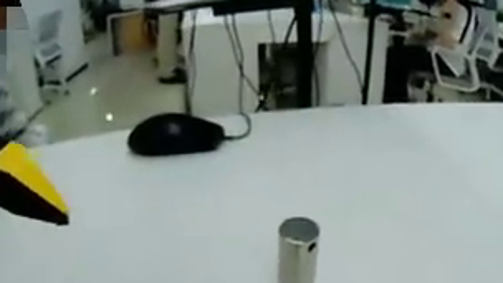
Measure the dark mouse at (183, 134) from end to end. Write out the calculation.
Real size ≈ 10.7 cm
Opposite edges: (129, 134), (224, 134)
Size in the image = 224 - 129 = 95 px
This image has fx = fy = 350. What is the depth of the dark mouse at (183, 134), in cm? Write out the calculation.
Depth = focal length × real size / size in the image = 350 × 10.7 / 95 = 39.4 cm
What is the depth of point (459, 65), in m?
1.814
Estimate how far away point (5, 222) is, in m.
0.268
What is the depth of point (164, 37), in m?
3.322
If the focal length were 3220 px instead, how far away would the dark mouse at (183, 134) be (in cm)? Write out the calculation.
Depth = focal length × real size / size in the image = 3220 × 10.7 / 95 = 362.7 cm
